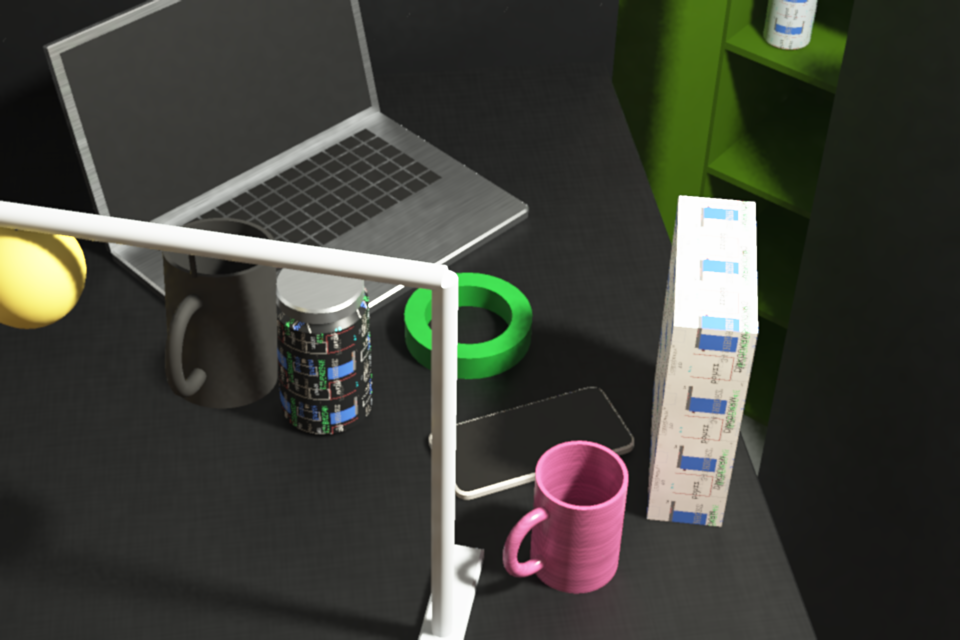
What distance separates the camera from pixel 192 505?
4.050 ft

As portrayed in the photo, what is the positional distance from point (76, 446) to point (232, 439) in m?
0.125

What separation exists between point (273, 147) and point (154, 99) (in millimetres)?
147

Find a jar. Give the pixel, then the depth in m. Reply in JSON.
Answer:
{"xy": [323, 350], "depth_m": 1.224}

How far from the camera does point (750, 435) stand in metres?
2.606

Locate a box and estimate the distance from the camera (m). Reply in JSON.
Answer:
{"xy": [703, 360], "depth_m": 1.115}

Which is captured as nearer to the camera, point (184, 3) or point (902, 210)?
point (184, 3)

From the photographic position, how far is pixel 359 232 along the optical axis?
146.9cm

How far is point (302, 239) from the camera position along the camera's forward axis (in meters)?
1.458

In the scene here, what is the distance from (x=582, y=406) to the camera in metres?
1.312

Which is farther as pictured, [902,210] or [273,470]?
[902,210]

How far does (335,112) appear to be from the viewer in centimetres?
157.4

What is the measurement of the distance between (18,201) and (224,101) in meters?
0.224

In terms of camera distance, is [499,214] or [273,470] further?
[499,214]

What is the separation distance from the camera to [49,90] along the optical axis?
1639 mm

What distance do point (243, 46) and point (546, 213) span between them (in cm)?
32.4

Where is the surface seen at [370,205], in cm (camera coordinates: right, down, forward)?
(-10.3, -10.8, 149.7)

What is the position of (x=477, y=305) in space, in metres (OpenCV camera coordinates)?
(-0.002, -0.013, 1.412)

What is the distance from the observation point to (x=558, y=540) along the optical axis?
114.4cm
